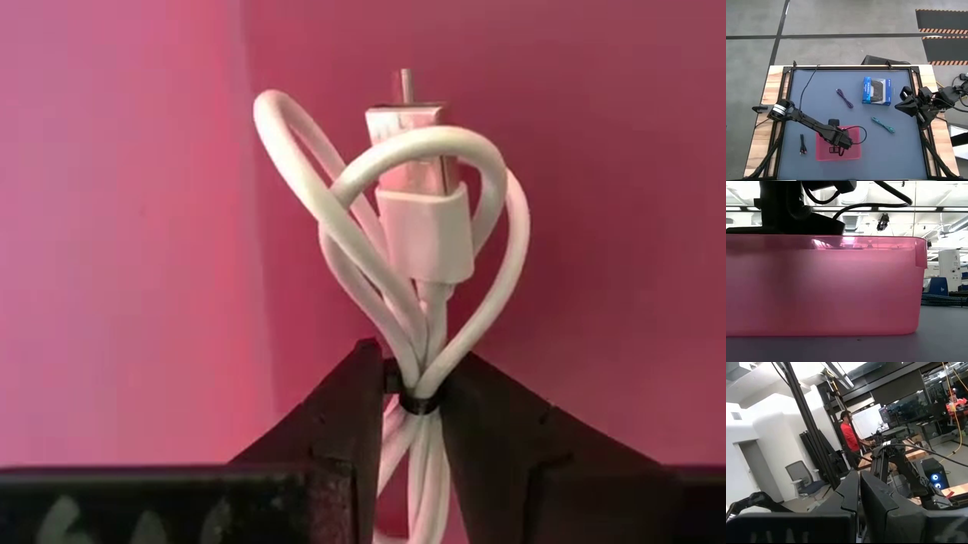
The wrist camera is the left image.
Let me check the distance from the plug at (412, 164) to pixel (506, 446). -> Just about 4 centimeters.
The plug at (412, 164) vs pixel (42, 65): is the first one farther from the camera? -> Nope
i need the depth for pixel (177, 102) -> Pixel (177, 102) sits about 11 centimeters away.
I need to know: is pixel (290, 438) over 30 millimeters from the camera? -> Yep
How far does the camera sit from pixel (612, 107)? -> Looks like 9 centimeters.
